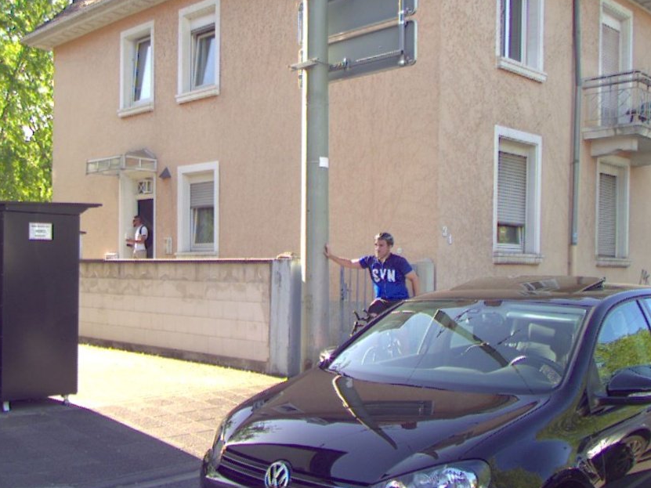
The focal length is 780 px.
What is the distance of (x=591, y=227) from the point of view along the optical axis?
55.4 ft

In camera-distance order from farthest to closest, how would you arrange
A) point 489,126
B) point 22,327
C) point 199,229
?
1. point 199,229
2. point 489,126
3. point 22,327

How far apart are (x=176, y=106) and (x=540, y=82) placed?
7207 millimetres

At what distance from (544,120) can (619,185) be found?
4.06 meters

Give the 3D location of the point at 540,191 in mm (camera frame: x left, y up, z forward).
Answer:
(-3821, 902, 15226)

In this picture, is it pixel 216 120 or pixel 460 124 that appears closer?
pixel 460 124

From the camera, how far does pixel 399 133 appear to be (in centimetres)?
1317

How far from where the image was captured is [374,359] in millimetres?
4737

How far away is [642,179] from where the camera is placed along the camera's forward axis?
61.9 ft

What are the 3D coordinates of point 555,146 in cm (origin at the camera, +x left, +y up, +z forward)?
(-416, 175, 1561)

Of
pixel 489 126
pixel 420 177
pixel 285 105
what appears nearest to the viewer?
pixel 420 177

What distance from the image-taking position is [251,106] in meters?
15.3

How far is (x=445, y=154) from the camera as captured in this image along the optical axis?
12769 mm

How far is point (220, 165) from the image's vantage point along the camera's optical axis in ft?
51.9

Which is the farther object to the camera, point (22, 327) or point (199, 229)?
point (199, 229)

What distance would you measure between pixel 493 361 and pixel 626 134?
12.5 m

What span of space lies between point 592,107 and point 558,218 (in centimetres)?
260

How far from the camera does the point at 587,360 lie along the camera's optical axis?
4.79m

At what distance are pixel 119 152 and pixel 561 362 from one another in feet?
44.6

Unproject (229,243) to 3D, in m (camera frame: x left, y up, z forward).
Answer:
(1.96, 0.02, 15.67)

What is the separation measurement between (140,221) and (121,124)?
2396mm

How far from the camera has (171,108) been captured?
665 inches

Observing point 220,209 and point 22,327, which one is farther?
point 220,209
